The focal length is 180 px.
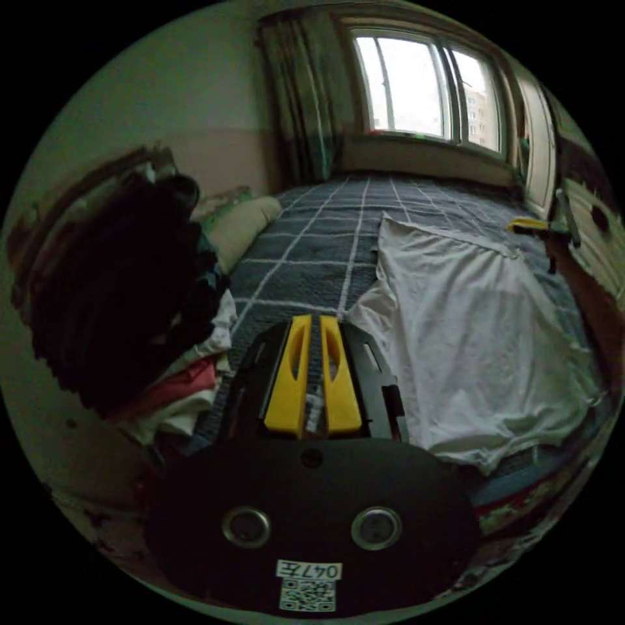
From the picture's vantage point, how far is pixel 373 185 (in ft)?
4.197

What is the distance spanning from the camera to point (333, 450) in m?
0.049

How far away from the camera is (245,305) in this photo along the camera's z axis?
0.481 meters

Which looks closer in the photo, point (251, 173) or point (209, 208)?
point (209, 208)

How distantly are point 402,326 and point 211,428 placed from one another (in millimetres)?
426

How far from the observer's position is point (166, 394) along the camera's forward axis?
0.265 meters

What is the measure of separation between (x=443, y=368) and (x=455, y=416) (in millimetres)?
95

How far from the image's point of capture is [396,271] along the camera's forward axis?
490 millimetres

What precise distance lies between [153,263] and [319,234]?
645 millimetres

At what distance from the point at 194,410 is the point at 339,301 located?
1.299 ft

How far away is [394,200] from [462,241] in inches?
22.89

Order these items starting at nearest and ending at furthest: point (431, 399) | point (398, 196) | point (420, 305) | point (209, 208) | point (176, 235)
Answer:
point (176, 235) < point (431, 399) < point (420, 305) < point (209, 208) < point (398, 196)

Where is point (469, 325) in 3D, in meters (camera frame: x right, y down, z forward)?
(0.364, 0.011, 0.345)

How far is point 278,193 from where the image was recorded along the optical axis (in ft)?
4.824

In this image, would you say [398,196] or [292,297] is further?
[398,196]

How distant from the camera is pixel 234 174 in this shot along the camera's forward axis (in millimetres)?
1014

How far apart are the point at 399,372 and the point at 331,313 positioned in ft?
0.634

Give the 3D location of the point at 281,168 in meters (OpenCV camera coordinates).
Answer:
(-0.355, -1.596, 1.521)

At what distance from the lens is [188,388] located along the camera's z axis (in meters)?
0.277

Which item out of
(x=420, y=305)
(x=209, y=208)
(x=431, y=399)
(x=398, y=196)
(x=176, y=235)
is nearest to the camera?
(x=176, y=235)

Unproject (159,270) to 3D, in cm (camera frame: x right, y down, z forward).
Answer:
(-21.0, -6.7, 18.9)

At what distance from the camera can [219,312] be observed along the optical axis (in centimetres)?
39.5

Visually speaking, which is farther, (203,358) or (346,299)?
(346,299)
